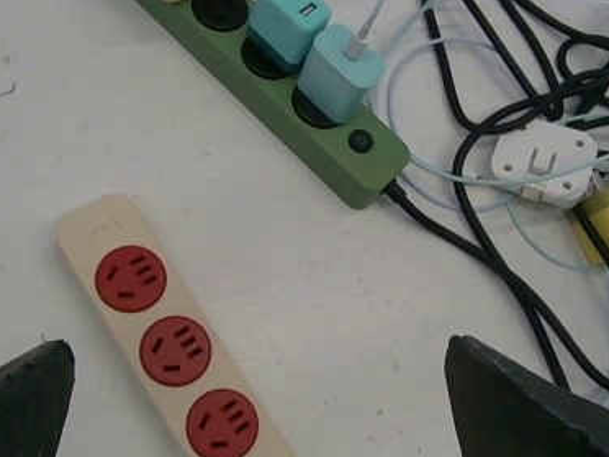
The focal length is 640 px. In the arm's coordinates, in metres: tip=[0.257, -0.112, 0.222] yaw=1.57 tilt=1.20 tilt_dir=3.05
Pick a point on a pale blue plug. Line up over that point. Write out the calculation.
Pale blue plug: pixel (334, 79)
Going straight down, the gripper lands at: (194, 414)
Offset right in the image ≈ 0.068 m
Offset up in the image ≈ 0.183 m
Image right, in the arm's axes = (cos(yaw), sin(yaw)) = (cos(1.57), sin(1.57)) = (0.001, 1.000)
Image up, in the arm's axes = (-sin(yaw), cos(yaw)) = (-1.000, 0.001)
Move = offset right · image right + offset up · image up = 0.068 · (0.001, 1.000) + 0.183 · (-1.000, 0.001) = (-0.183, 0.068) m
Goal = tip + move = (0.257, -0.112) + (-0.183, 0.068) = (0.074, -0.044) m
Length of the move = √((-0.183)² + 0.068²) = 0.195 m
Already lined up (within 0.02 m)? 0.195 ≥ 0.02, so no
